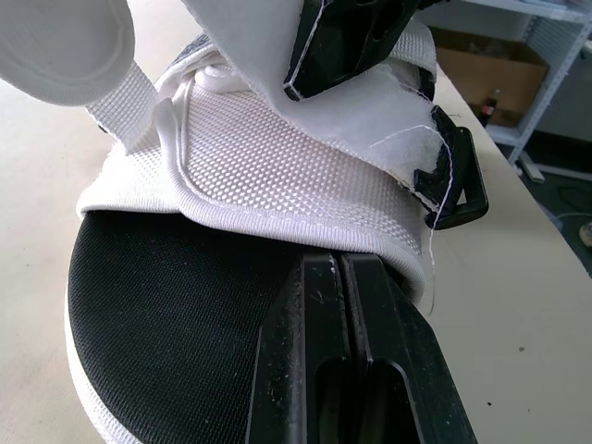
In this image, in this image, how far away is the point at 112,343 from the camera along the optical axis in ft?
0.30

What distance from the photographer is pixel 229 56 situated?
0.260ft

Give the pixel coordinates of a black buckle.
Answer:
(462, 189)

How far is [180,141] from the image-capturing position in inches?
4.39

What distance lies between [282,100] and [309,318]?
5.9 centimetres

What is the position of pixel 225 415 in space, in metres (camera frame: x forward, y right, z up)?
(0.077, -0.015, -0.042)

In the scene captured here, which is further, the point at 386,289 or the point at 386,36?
the point at 386,36

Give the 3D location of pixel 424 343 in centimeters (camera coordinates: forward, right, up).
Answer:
(6.2, 2.2, -2.1)

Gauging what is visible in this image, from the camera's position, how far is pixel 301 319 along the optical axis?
0.06m

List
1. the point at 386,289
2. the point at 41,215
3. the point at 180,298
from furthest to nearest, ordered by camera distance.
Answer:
the point at 41,215 > the point at 180,298 > the point at 386,289

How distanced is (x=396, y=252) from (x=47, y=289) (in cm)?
10.8

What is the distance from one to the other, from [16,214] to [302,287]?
0.14m

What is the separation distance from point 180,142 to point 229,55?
0.04 m

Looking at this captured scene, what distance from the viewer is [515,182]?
20.8 cm

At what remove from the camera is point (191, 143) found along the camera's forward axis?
0.361 ft

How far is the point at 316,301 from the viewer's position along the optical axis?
2.50 inches

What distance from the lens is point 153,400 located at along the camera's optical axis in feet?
0.26

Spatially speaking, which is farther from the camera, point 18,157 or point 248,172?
point 18,157
